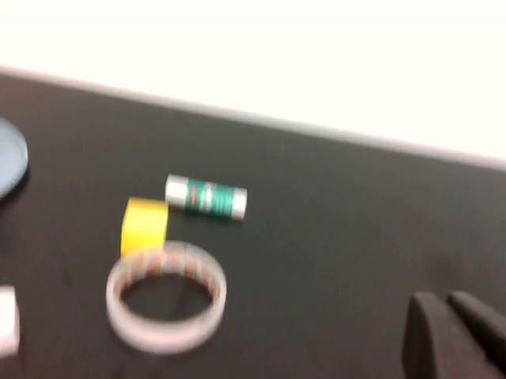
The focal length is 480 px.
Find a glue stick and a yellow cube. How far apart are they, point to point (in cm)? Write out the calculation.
Glue stick: pixel (206, 197), depth: about 49.2 cm
Yellow cube: pixel (144, 225), depth: about 41.3 cm
Gap in the image plane: about 5.3 cm
Depth gap = 49.2 - 41.3 = 7.9 cm
Straight-line distance = sqrt(gap in the image plane^2 + depth gap^2) = sqrt(5.3^2 + 7.9^2) = 9.5 cm
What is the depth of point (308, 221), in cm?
51.6
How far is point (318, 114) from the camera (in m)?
0.69
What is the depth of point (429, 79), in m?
0.65
